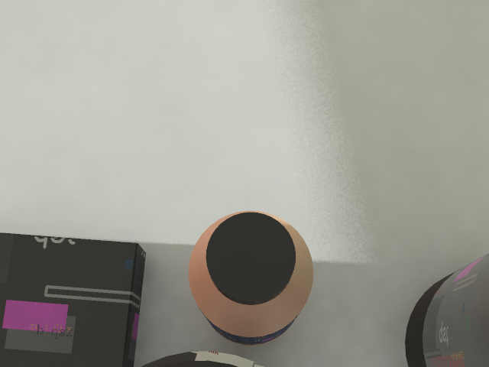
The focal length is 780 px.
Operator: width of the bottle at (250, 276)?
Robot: 47 mm
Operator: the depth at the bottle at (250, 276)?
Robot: 259 mm
